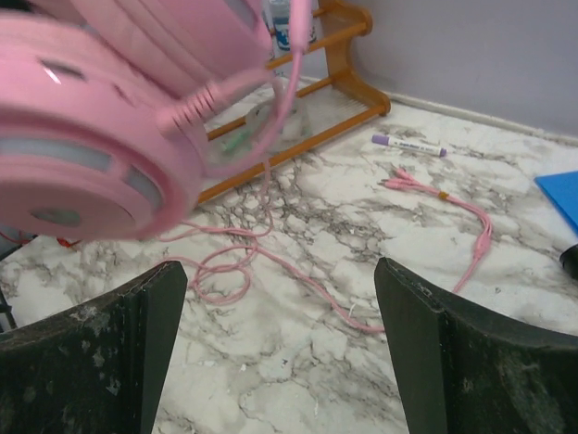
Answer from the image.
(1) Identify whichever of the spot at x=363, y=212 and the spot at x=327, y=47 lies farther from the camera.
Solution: The spot at x=327, y=47.
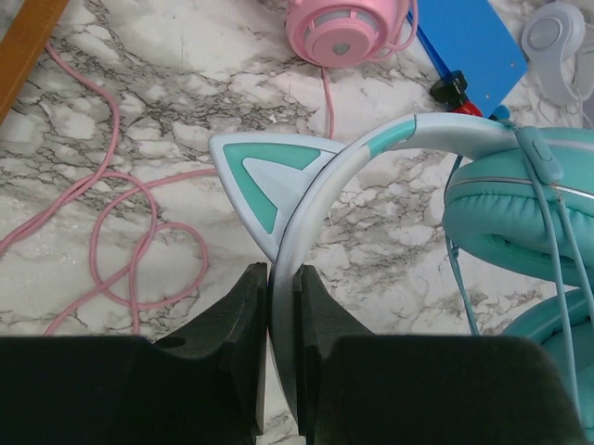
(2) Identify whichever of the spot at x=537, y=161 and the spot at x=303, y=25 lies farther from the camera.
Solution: The spot at x=303, y=25.
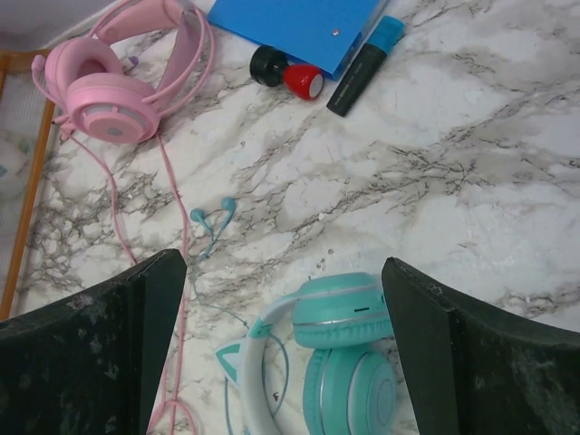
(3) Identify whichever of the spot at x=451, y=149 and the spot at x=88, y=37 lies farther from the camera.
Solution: The spot at x=88, y=37.
